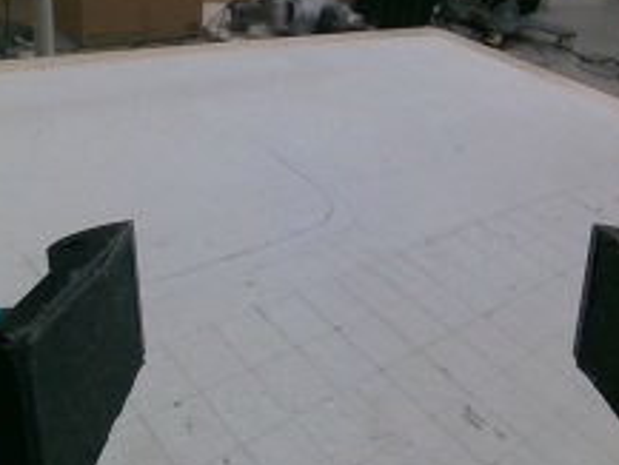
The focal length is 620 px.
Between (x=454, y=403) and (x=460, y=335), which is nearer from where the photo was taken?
(x=454, y=403)

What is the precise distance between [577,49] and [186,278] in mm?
3672

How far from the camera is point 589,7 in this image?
174.71 inches

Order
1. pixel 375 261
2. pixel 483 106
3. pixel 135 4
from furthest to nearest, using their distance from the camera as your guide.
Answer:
pixel 135 4 → pixel 483 106 → pixel 375 261

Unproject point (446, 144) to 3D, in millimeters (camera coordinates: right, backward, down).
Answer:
(87, -397, -56)

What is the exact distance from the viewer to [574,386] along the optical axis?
22.6 cm

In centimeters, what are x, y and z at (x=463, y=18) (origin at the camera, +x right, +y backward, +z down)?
(85.5, -345.0, -119.0)

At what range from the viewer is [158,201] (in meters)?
0.287

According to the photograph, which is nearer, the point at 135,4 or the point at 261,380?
the point at 261,380

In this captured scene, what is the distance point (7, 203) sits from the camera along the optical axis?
26.7 cm

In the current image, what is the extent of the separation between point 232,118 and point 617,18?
15.275 feet

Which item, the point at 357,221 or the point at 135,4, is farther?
the point at 135,4

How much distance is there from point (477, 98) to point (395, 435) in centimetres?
34.9

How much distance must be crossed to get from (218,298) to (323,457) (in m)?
0.078

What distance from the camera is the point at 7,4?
2.136 metres

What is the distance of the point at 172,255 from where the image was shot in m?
0.255

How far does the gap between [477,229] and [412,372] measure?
11.4 cm

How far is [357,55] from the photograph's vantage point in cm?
52.6

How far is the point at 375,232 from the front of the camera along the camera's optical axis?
294 millimetres

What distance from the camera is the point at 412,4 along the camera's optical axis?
2527mm

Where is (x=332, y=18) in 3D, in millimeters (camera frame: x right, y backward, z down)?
(92, -2535, -876)

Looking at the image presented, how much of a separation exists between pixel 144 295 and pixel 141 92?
198 millimetres

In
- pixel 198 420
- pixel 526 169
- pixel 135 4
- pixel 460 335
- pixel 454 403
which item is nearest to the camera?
pixel 198 420
